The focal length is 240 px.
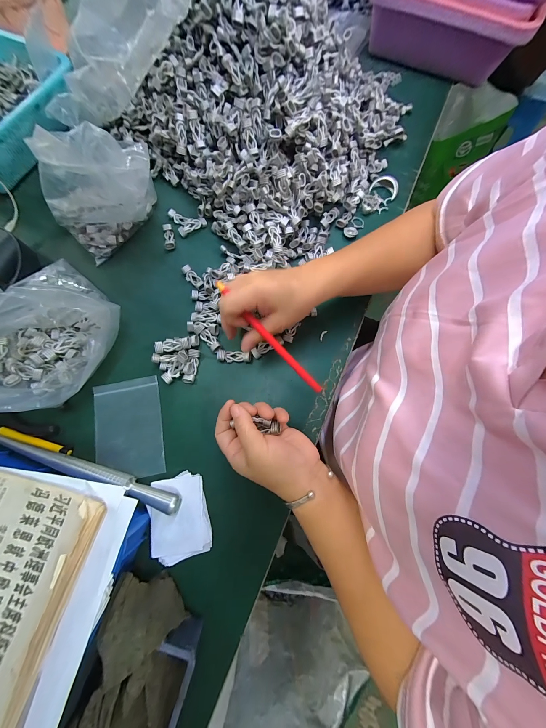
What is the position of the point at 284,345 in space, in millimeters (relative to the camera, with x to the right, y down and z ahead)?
(16, -25, 338)

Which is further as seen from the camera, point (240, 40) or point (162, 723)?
point (240, 40)

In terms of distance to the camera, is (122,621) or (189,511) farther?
(189,511)

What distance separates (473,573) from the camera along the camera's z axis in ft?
0.385

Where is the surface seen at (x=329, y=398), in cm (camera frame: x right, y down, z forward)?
(7.6, 4.6, 32.5)

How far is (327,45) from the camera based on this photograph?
0.341 metres

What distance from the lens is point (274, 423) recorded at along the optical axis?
271 mm

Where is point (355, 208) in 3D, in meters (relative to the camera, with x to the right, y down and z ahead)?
(0.134, -0.253, 0.395)

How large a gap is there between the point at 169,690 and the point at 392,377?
0.322m

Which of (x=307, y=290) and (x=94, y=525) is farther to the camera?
(x=307, y=290)

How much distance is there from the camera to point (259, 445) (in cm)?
22.6

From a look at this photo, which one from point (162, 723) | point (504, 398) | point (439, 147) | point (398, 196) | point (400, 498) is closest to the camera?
point (504, 398)

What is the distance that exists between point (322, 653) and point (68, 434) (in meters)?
0.593

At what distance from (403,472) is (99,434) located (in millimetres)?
332

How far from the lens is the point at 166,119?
14.25 inches

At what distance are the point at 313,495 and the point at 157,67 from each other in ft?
1.978

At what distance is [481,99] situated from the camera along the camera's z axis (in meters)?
0.735

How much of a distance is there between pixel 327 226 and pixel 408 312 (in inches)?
9.28

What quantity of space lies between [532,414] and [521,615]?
8.6 centimetres

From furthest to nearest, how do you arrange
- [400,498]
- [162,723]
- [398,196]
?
1. [398,196]
2. [162,723]
3. [400,498]

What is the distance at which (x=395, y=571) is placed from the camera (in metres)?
0.173

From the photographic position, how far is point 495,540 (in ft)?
0.373

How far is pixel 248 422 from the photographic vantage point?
0.798ft
